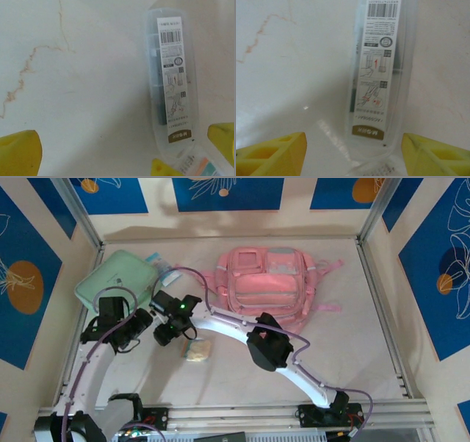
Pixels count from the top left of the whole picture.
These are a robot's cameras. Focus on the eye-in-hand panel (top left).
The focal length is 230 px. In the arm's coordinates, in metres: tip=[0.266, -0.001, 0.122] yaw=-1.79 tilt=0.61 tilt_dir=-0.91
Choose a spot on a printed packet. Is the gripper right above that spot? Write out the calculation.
Printed packet: pixel (204, 173)
Spot straight below the gripper: (83, 100)
Gap right in the image ~ 0.123 m
Gap up in the image ~ -0.086 m
Image right, in the arm's axes = (cos(yaw), sin(yaw)) = (cos(-1.79), sin(-1.79)) = (-0.217, -0.976)
Image up, in the arm's axes = (-sin(yaw), cos(yaw)) = (0.976, -0.217)
Move = gap right * image right + gap up * image up = 0.123 * (-0.217, -0.976) + (-0.086) * (0.976, -0.217) = (-0.111, -0.101) m
Goal = tip + move = (0.266, -0.001) + (-0.111, -0.101) = (0.155, -0.102) m
Length of the move = sqrt((-0.111)**2 + (-0.101)**2) = 0.150 m
Lined up (within 0.02 m)? 0.150 >= 0.02, so no
